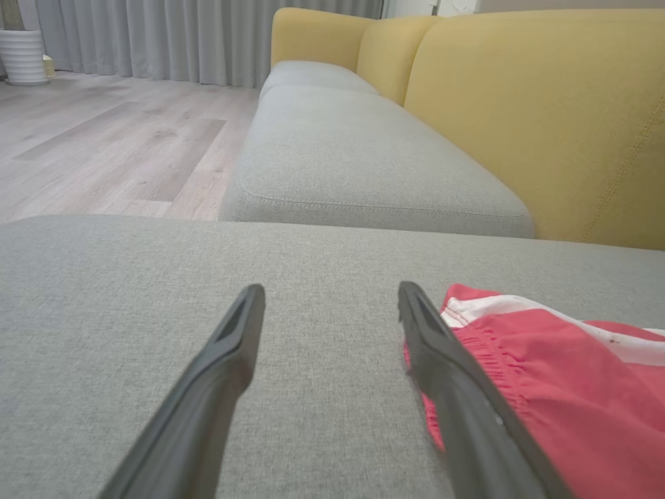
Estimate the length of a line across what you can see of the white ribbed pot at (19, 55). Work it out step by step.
Real span ≈ 28.5 cm
Endpoints: (1, 59), (42, 52)
Span in pixels = √((42 − 1)² + (59 − 52)²) = 42 px
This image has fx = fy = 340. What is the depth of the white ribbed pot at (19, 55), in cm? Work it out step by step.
Distance from the camera = focal length × real span / span in pixels = 340 × 28.5 / 42 = 230.7 cm
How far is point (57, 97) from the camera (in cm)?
224.3
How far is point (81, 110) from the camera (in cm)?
203.9
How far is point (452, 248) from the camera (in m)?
0.37
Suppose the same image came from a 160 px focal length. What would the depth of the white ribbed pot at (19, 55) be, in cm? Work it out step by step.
Distance from the camera = focal length × real span / span in pixels = 160 × 28.5 / 42 = 108.6 cm
